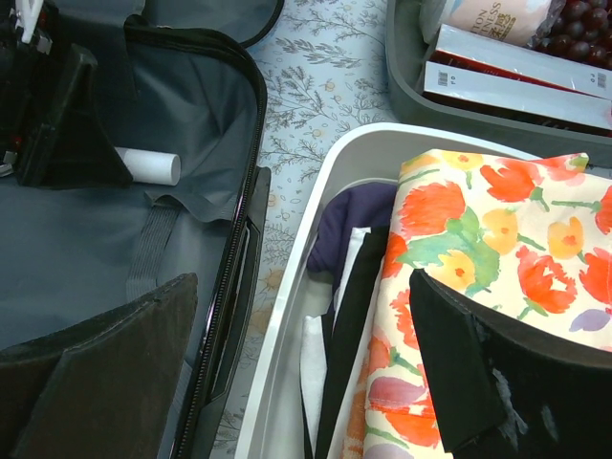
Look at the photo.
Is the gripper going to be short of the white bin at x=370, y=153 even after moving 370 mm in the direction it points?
No.
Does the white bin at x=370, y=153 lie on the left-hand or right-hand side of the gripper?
right
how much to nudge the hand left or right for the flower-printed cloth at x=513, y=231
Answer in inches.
5.3 to the right
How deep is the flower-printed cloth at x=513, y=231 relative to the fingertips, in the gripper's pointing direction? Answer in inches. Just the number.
3.0
